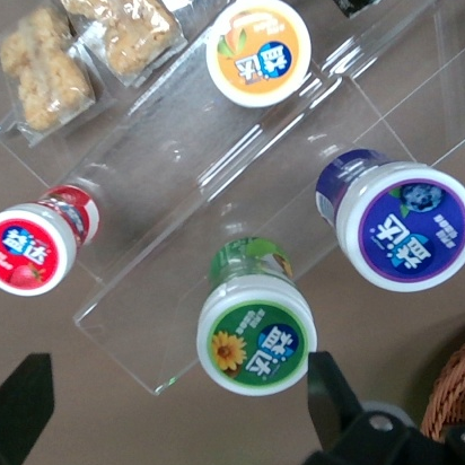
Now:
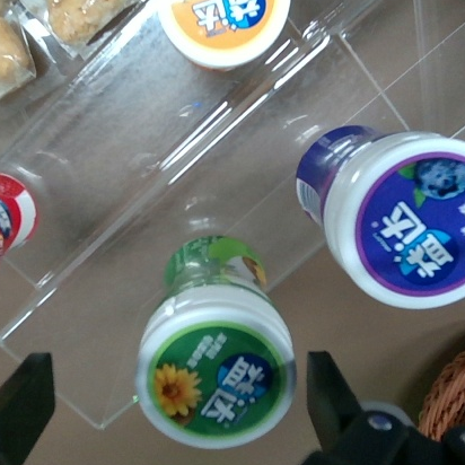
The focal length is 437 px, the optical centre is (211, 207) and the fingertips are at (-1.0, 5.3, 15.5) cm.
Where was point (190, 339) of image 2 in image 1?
[238, 314]
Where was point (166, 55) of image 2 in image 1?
[207, 88]
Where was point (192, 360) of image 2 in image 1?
[240, 329]
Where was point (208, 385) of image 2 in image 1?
[251, 347]
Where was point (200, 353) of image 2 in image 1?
[245, 324]
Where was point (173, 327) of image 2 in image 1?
[225, 305]
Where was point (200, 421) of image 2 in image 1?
[245, 374]
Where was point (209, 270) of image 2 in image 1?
[247, 264]
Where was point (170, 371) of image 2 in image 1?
[224, 337]
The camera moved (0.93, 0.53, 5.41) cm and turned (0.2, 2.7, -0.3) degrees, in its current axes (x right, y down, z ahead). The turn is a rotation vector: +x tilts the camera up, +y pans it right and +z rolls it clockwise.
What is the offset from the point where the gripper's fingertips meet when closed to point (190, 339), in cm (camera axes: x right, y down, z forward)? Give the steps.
In image 1: (238, 314)
Lens distortion: small
Corrected for the turn = (238, 314) rotated by (-0.2, -2.7, 0.3) degrees = (217, 316)
Shift in x = 217 - 190 = 27 px
Pixels from centre = 217 - 211 = 6 px
Depth = (focal length * move right - pixels from centre * move ahead) / shift = (437 * 0.93 - 6 * 5.41) / 27 = (406.41 - 32.46) / 27 = 373.95 / 27 = 13.8 cm
Right of the camera = (x - centre x) * depth / focal length = (190 - 211) * 13.8 / 437 = -0.7 cm
Down from the camera = (y - centre y) * depth / focal length = (339 - 207) * 13.8 / 437 = 4.2 cm
Offset = (right, down, depth) - fingertips = (-0.7, 4.2, 13.8) - (-1.0, 5.3, 15.5) = (0.3, -1.1, -1.7) cm
Is that point where the fingertips would close? maybe
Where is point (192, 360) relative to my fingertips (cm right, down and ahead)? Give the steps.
In image 1: (240, 329)
Lens distortion: small
Corrected for the turn = (240, 329) rotated by (-0.2, -2.7, 0.3) degrees = (219, 330)
Shift in y = 330 - 360 = -30 px
Pixels from centre = 330 - 207 = 123 px
Depth = (focal length * move down - pixels from centre * move ahead) / shift = (437 * 0.53 - 123 * 5.41) / (-30) = (231.61 - 665.43) / (-30) = -433.82 / (-30) = 14.5 cm
Right of the camera = (x - centre x) * depth / focal length = (192 - 211) * 14.5 / 437 = -0.6 cm
Down from the camera = (y - centre y) * depth / focal length = (360 - 207) * 14.5 / 437 = 5.1 cm
Offset = (right, down, depth) - fingertips = (-0.6, 5.1, 14.5) - (-1.0, 5.3, 15.5) = (0.4, -0.2, -1.0) cm
Is that point where the fingertips would close? yes
